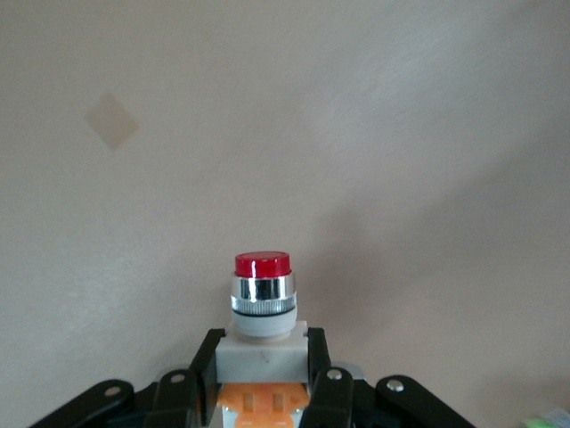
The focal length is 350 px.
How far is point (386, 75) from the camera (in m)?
0.209
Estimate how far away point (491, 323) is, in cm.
21.7
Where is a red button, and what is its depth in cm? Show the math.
Location: (260, 263)
Edge pixels: (235, 264), (289, 264)
Apparent size = 289 - 235 = 54 px
True size ≈ 2.3 cm
Depth = focal length * true size / apparent size = 350 * 2.3 / 54 = 14.9 cm
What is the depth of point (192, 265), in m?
0.221
